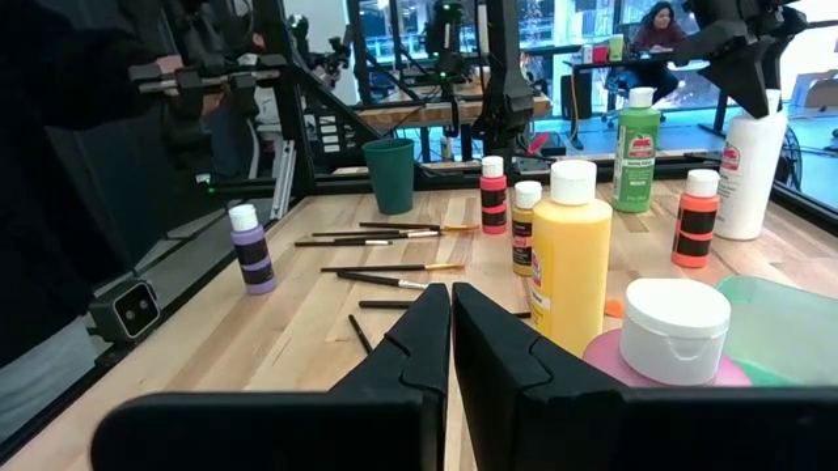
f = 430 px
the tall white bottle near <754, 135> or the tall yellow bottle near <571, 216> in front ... The tall yellow bottle
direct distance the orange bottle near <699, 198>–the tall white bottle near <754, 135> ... 103 mm
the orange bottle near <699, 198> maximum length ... 103 mm
